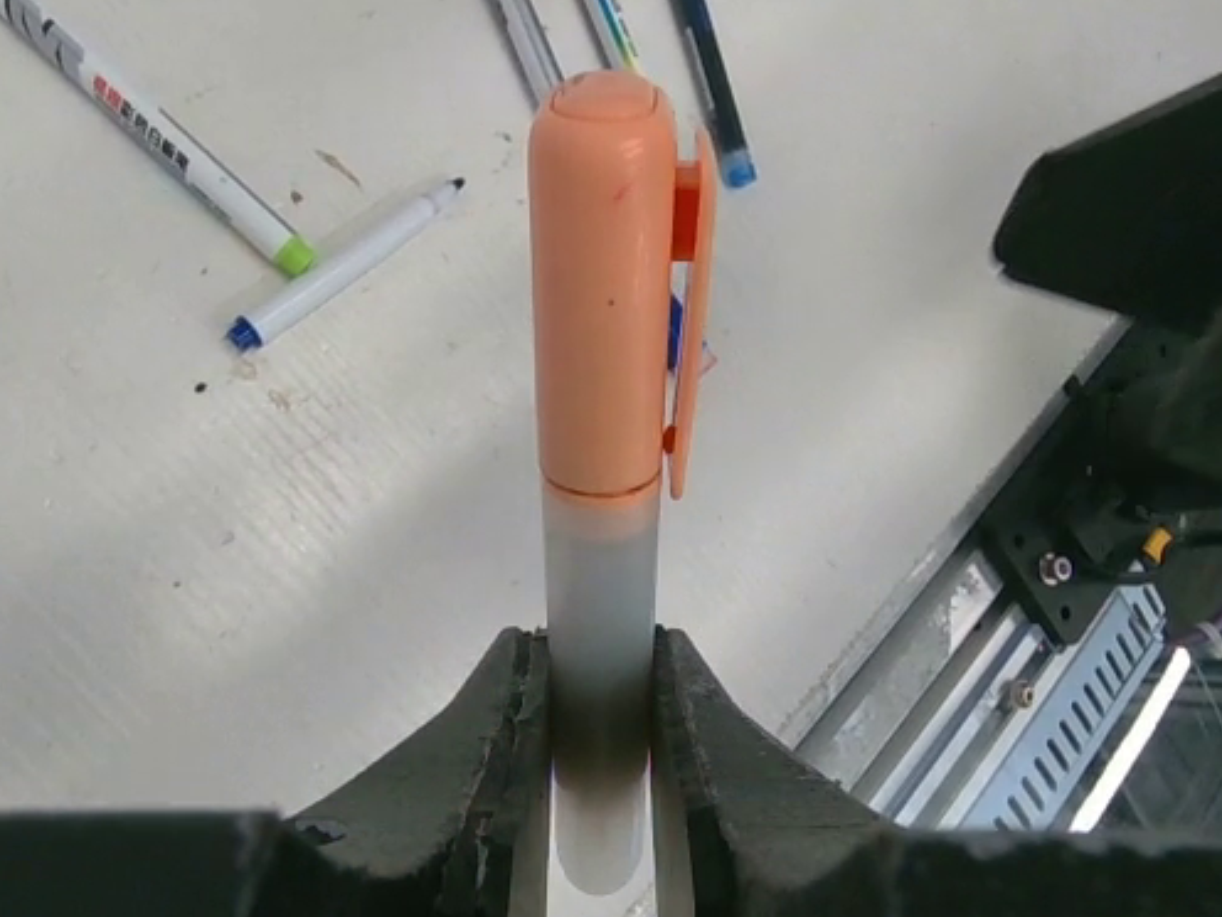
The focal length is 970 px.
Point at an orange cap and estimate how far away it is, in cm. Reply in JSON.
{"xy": [622, 210], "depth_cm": 8.9}
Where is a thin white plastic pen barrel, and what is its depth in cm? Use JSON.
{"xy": [338, 272], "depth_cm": 27.6}
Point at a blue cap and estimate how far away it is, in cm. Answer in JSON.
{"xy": [245, 338], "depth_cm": 26.2}
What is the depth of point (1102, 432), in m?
0.415
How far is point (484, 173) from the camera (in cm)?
30.5
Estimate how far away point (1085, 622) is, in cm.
40.8
